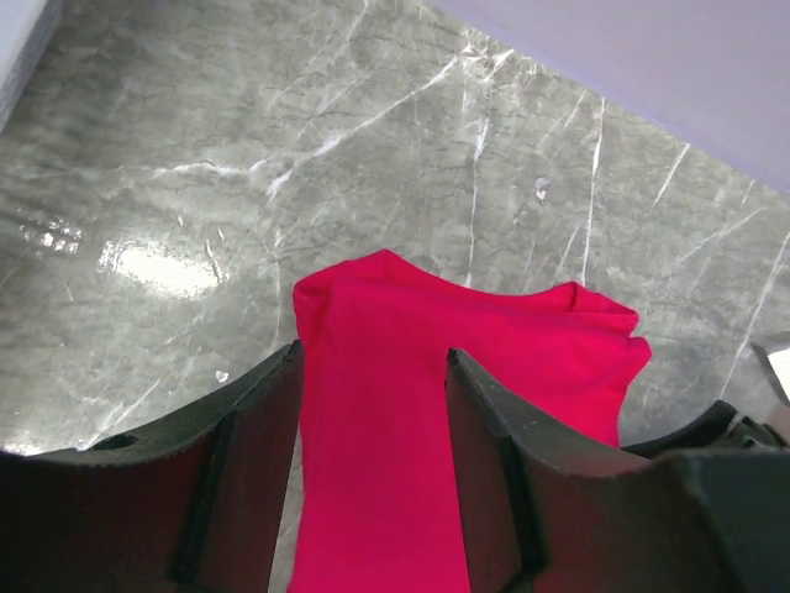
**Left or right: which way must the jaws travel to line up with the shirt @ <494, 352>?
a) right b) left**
a)

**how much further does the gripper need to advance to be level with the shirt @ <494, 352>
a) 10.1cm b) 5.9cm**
a)

